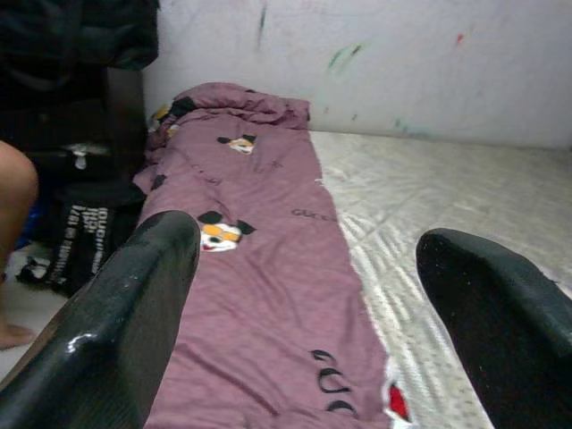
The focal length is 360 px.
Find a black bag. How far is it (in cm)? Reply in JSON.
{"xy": [98, 212], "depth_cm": 98.3}
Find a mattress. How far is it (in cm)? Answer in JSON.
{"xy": [396, 188], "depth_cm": 106.2}
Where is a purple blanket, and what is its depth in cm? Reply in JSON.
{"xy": [279, 349], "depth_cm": 51.8}
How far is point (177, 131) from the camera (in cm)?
116.3
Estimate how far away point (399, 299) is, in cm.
66.5
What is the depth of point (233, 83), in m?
1.283
